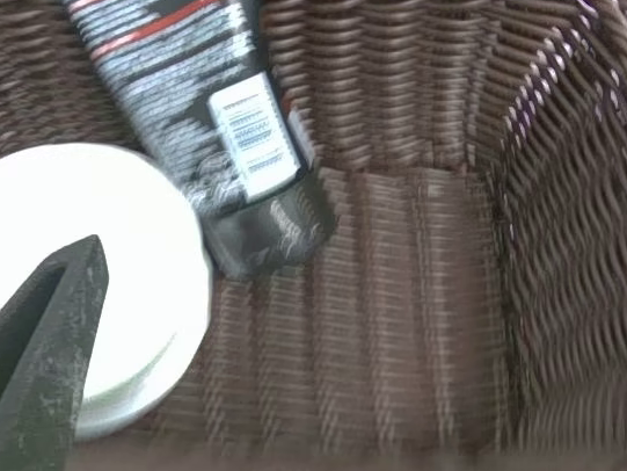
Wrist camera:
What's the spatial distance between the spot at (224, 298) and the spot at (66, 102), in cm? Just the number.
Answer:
10.6
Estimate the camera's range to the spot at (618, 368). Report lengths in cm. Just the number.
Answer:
22.0
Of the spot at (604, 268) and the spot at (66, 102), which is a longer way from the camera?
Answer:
spot at (66, 102)
